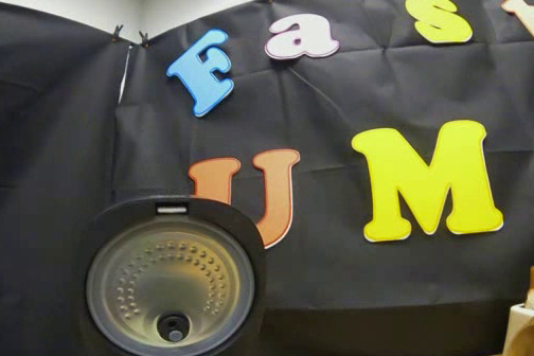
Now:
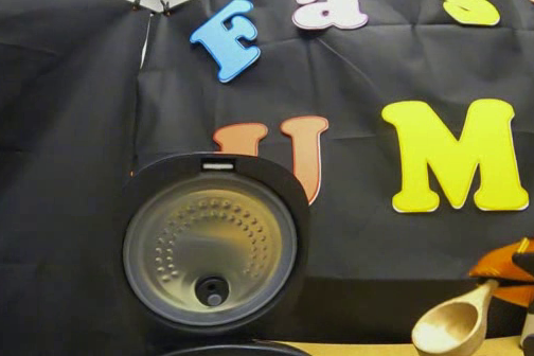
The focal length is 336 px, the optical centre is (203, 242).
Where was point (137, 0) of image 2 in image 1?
[116, 32]
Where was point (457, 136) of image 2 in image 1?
[427, 161]
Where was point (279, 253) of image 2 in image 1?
[237, 291]
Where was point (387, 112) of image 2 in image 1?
[357, 141]
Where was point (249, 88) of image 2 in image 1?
[223, 121]
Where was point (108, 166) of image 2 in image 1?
[86, 201]
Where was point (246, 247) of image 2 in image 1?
[205, 285]
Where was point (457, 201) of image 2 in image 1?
[429, 227]
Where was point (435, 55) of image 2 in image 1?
[406, 78]
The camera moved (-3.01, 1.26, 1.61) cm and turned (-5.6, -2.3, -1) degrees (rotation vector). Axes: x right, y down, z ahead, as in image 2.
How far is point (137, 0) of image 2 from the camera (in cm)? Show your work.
Same point in image 1: (116, 32)
Lens distortion: too large to triangulate
Estimated depth ~ 95.7 cm
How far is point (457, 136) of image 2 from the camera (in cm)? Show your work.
Same point in image 1: (427, 161)
Lens distortion: too large to triangulate
Estimated depth ~ 53.5 cm
